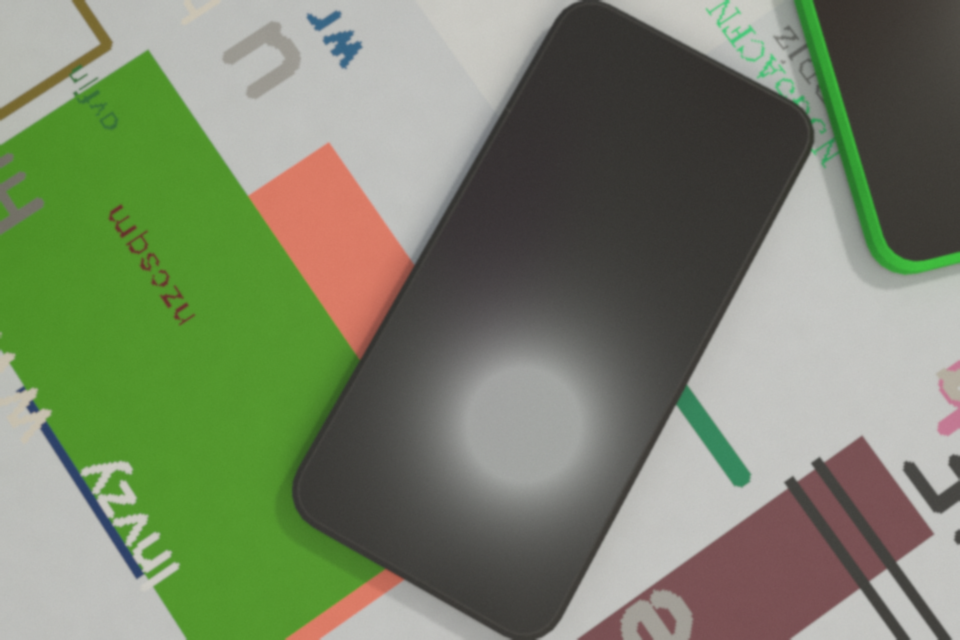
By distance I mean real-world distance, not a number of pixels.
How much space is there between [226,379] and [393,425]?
4.3cm

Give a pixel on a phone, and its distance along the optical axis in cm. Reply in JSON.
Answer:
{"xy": [554, 319], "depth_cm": 28.4}

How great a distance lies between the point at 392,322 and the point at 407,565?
0.183 ft

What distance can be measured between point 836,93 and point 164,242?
0.17m

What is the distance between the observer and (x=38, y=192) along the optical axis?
0.30 meters

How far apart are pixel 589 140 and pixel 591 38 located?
0.083 feet

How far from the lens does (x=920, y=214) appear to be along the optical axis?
28.8cm

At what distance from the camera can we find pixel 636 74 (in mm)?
292

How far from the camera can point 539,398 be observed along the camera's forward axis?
282mm

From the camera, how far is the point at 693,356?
0.28 meters

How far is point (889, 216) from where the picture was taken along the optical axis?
0.943 ft

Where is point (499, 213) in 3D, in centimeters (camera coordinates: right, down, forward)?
(0.5, -2.5, 28.7)

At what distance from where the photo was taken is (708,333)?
28.4 cm

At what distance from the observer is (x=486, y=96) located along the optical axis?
0.984ft

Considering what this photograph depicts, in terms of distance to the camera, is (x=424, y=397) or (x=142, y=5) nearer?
(x=424, y=397)

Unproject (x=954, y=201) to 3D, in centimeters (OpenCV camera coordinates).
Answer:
(11.2, -2.8, 28.8)
